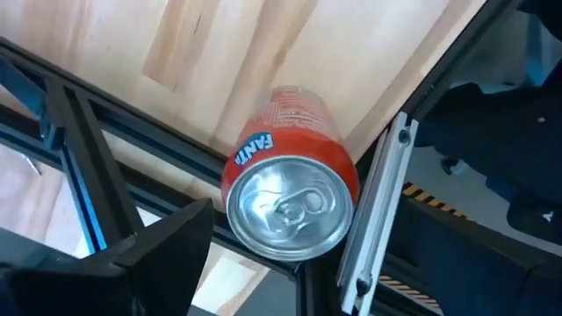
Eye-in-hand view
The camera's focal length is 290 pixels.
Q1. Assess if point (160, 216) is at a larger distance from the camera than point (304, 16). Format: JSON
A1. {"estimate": true}

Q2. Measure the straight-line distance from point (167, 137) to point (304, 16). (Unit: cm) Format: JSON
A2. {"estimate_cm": 14}

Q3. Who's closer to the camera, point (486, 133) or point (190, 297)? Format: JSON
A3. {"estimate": "point (190, 297)"}

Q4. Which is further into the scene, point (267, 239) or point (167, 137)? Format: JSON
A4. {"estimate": "point (167, 137)"}

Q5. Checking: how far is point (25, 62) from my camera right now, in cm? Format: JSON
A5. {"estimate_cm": 20}

